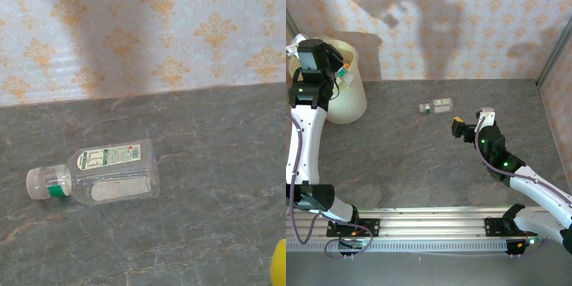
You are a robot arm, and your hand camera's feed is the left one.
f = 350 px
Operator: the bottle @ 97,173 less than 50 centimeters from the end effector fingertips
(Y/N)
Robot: Y.
